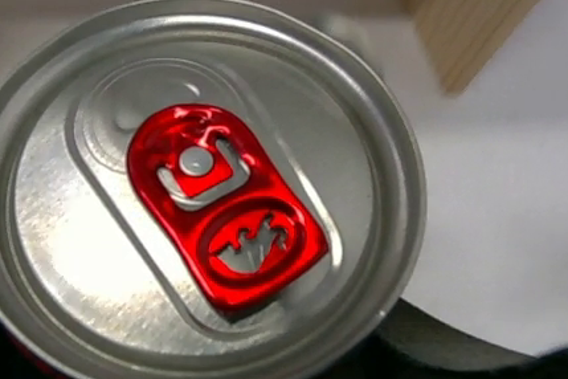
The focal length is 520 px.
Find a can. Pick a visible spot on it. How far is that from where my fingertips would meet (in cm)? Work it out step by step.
Where the fingertips would meet: at (205, 240), depth ~ 14.9 cm
Can: at (191, 184), depth ~ 8.1 cm
Ahead = object depth - fingertip depth = 8.1 - 14.9 = -6.8 cm
Right of the fingertips ~ 0.1 cm
Down from the fingertips ~ -1.7 cm
Distance = sqrt(ahead**2 + right**2 + down**2) = sqrt((-6.8)**2 + 0.1**2 + (-1.7)**2) = 7.0 cm
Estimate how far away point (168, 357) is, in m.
0.072
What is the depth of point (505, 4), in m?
0.343
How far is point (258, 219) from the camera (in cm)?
7.9
